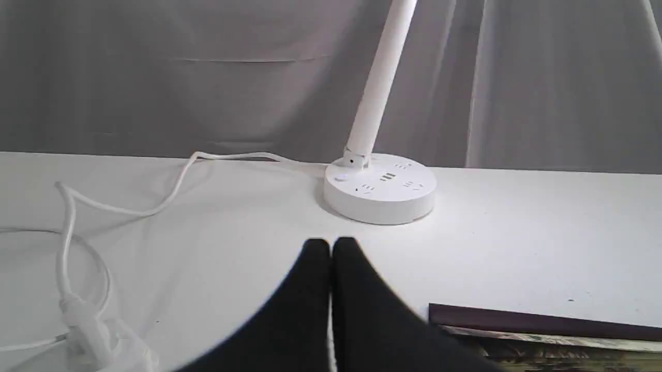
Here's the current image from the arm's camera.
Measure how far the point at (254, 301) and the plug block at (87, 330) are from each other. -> roughly 14.8 centimetres
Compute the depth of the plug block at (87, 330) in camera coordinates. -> roughly 31.5 centimetres
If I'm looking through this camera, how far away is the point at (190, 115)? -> roughly 148.5 centimetres
